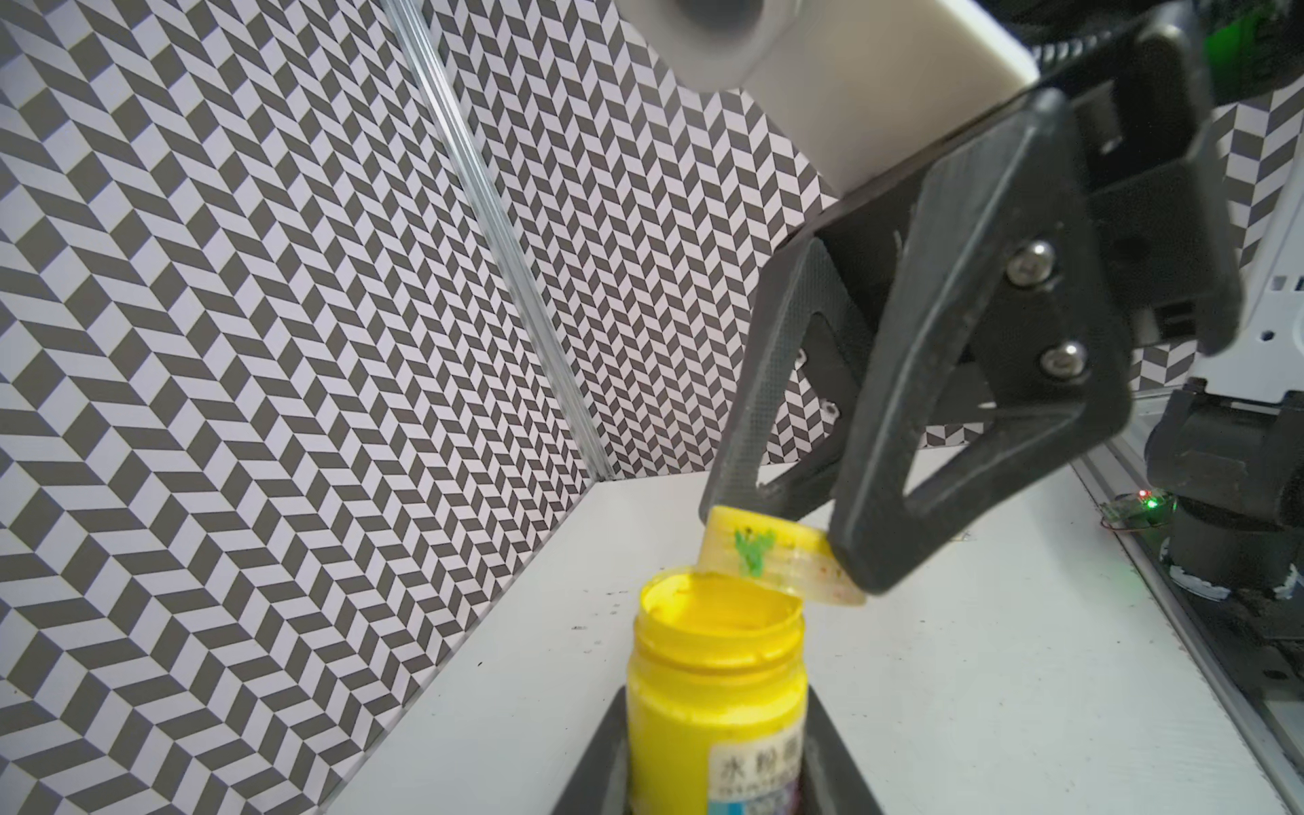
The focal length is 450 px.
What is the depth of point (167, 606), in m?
0.36
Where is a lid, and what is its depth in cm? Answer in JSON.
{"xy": [776, 557], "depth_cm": 7.9}
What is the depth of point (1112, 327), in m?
0.09
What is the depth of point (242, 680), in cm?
39.7
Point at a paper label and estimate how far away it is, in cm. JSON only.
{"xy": [758, 773], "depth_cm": 6.7}
